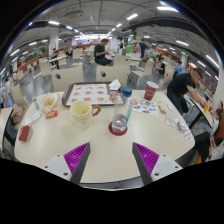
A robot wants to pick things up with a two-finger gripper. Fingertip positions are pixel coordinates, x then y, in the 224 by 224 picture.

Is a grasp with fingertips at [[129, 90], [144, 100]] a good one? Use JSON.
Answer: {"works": false, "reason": "misses"}

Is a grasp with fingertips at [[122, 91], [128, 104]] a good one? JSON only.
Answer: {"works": true}

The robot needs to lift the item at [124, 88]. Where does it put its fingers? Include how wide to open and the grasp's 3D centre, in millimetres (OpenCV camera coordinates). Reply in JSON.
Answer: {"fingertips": [[112, 98], [134, 95]], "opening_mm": 83, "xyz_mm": [40, -50, 290]}

